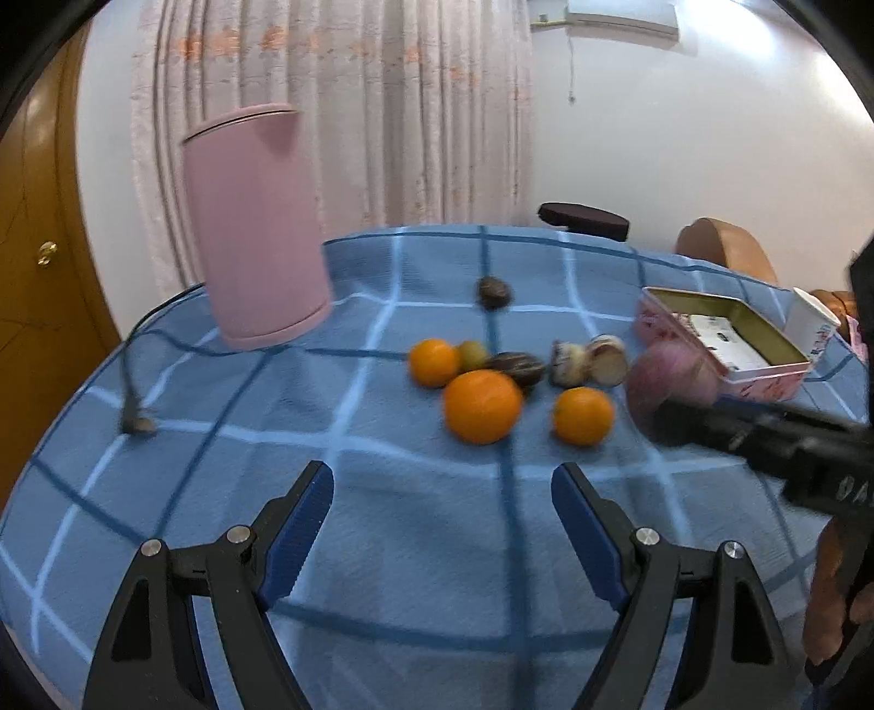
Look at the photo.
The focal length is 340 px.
**Question:** Let me know whether the orange at <480, 403> exceeds 1.1 in in width.
(1) Yes
(2) No
**Answer:** (1)

**Question:** Could you estimate how far the orange at <480, 403> is from the camera?
(1) 22.9 in
(2) 7.4 in
(3) 13.0 in
**Answer:** (2)

